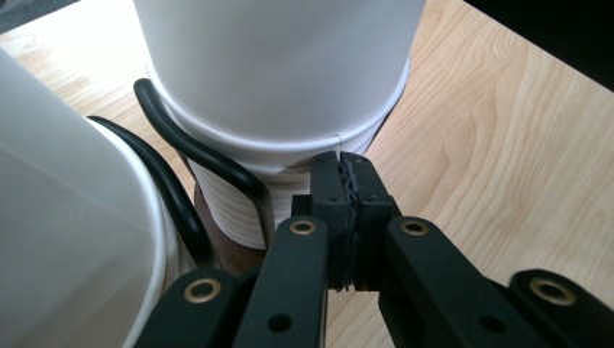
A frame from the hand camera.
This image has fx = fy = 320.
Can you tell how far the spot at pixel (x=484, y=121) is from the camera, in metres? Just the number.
0.289
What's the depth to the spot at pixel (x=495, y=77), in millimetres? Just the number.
318
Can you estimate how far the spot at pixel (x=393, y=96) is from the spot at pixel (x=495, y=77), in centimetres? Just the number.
27.7
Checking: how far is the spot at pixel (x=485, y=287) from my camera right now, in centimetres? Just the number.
5.6
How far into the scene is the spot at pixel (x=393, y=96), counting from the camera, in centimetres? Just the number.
10.6
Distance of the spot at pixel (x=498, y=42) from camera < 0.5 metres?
Yes
